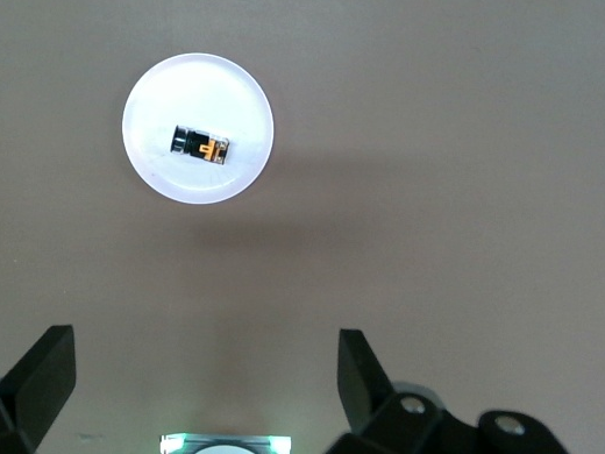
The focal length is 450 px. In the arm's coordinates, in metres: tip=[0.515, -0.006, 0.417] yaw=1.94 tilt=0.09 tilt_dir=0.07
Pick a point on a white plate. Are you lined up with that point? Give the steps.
White plate: at (199, 92)
Spot straight below the gripper: (236, 159)
Gap right in the image ≈ -0.043 m
Gap up in the image ≈ 0.083 m
Image right, in the arm's axes = (cos(yaw), sin(yaw)) = (cos(1.94), sin(1.94)) = (-0.361, 0.933)
Image up, in the arm's axes = (-sin(yaw), cos(yaw)) = (-0.933, -0.361)
Move = gap right × image right + gap up × image up = -0.043 × (-0.361, 0.933) + 0.083 × (-0.933, -0.361) = (-0.062, -0.070) m
New position = tip + move = (0.515, -0.006) + (-0.062, -0.070) = (0.453, -0.076) m
Length of the move = √((-0.062)² + (-0.070)²) = 0.094 m
Lined up (within 0.02 m)? 0.094 ≥ 0.02, so no
